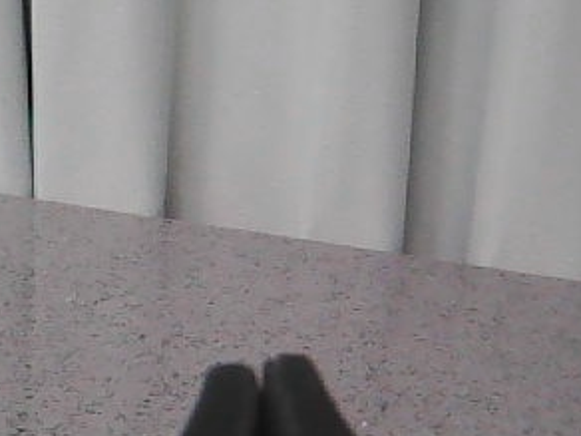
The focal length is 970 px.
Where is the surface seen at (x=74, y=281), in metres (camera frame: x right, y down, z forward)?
(-0.127, 0.037, 0.573)

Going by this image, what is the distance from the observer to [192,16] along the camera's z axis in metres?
0.652

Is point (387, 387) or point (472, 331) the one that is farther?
point (472, 331)

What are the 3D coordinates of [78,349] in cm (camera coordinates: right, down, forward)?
(-10.9, 6.7, 50.3)

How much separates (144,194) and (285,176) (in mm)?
99

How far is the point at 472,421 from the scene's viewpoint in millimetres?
477

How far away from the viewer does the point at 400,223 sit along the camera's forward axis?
0.652 m

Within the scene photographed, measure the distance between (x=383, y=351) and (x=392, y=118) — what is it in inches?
6.46

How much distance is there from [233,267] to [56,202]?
154mm

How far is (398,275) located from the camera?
619 mm

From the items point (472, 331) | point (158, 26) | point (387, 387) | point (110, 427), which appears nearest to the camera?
point (110, 427)

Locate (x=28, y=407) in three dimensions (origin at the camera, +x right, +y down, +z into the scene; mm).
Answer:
(-121, 87, 453)

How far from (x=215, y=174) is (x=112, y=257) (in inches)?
4.44

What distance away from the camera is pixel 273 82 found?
65.1cm

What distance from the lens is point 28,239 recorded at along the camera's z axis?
0.619 m

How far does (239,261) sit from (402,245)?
0.117 metres

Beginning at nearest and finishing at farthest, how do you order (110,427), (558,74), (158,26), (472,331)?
(110,427)
(472,331)
(558,74)
(158,26)

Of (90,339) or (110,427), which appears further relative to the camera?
(90,339)

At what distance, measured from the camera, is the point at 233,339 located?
526 millimetres

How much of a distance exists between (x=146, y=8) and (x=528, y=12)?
0.792 ft

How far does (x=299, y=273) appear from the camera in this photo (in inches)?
23.97

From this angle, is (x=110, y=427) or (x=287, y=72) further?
(x=287, y=72)

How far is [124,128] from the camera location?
2.147 feet
